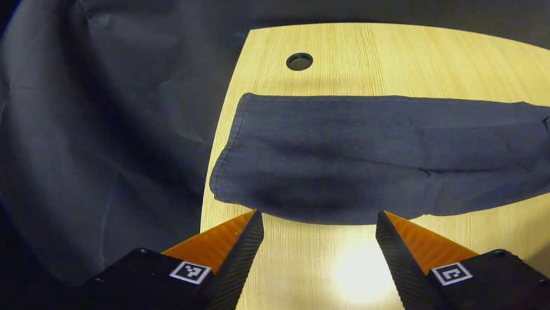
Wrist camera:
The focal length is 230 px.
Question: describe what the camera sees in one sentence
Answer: A dark blue piece of fabric lies on a light wood table, with dark cloth behind it and two black and orange gripper fingers in the foreground.

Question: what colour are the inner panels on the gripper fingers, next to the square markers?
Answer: orange

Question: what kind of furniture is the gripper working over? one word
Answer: Table

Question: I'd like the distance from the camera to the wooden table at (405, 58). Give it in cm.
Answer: The photo places the wooden table at (405, 58) at a depth of 35.0 centimeters.

